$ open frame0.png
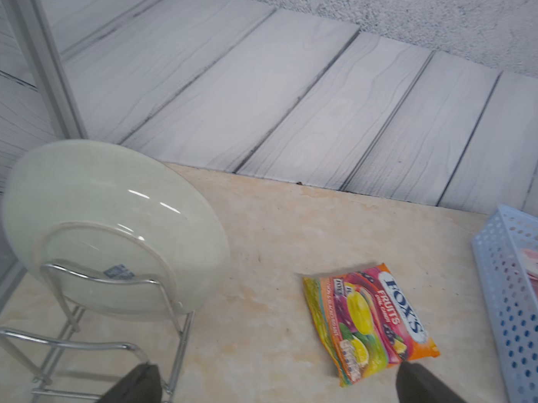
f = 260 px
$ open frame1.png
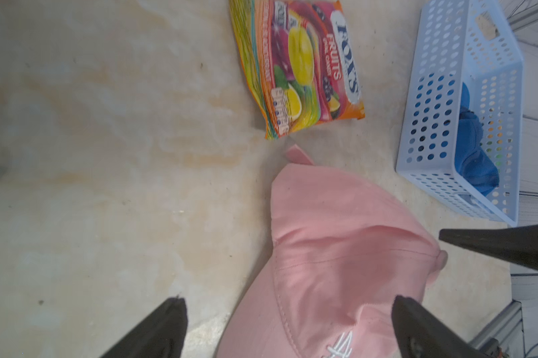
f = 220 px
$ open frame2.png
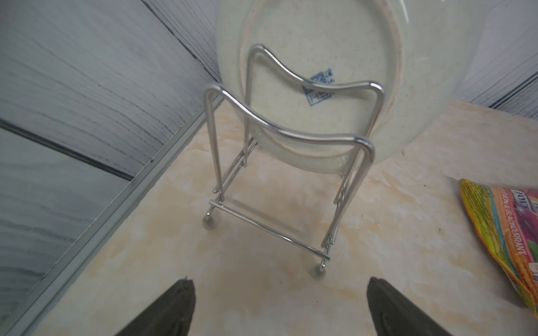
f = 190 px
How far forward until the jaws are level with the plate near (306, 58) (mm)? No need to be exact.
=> Approximately 68 mm
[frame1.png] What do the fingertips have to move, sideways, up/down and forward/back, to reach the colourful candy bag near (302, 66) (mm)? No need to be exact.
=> Right: 20 mm, up: 80 mm and forward: 181 mm
